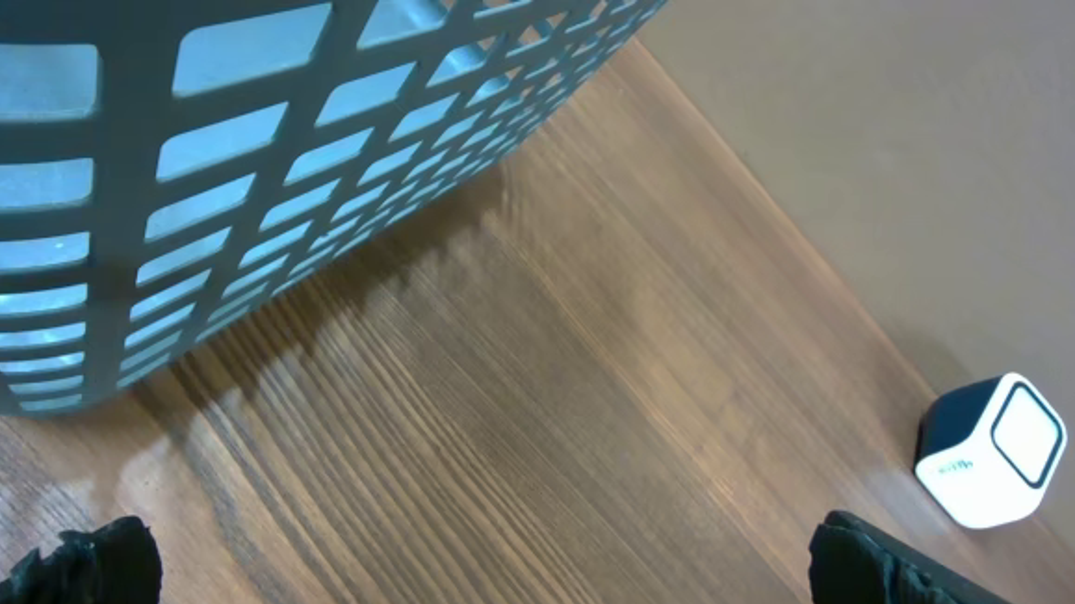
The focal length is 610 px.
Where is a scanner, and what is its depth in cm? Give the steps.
Pixel: (992, 448)
Edge pixels: (935, 501), (1046, 400)
Size in the image = √((1046 − 935)² + (501 − 400)²) = 150 px
True size ≈ 14.1 cm
Depth = focal length × true size ÷ size in the image = 610 × 14.1 ÷ 150 = 57.3 cm
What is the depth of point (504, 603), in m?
0.301
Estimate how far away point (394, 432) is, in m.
0.311
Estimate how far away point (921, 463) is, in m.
0.556
